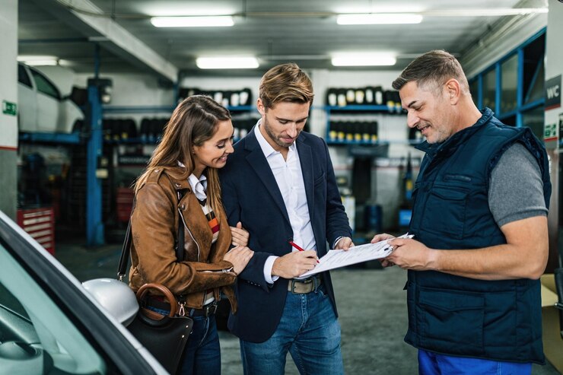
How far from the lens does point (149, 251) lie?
1442 mm

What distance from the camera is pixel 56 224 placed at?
1182 cm

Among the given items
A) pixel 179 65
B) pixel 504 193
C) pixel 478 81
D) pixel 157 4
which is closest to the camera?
pixel 504 193

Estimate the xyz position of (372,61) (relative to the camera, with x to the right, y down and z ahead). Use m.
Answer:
(2.07, -2.86, 10.12)

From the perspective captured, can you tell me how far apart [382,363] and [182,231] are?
2.55 metres

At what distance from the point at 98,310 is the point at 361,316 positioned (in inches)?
160

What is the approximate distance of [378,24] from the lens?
314 inches

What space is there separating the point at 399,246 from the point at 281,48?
9007mm

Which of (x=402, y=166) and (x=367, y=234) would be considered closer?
(x=367, y=234)

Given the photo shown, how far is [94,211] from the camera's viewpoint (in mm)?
8648

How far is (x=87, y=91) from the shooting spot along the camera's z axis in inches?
327

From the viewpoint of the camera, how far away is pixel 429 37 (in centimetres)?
883

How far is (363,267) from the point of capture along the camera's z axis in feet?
23.1

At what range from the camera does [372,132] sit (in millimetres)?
10703

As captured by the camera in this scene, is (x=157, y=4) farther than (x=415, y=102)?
Yes

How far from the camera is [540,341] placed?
4.36 feet

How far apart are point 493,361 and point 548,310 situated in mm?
2255

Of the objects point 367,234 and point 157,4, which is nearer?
point 157,4

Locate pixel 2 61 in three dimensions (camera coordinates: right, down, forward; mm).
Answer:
(-2972, -1346, 4738)

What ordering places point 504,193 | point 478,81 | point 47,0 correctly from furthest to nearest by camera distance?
point 478,81, point 47,0, point 504,193

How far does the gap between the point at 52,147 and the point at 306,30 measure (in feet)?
28.8

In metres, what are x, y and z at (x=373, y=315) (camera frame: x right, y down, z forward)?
(0.98, 1.35, 4.70)

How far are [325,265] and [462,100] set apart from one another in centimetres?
70
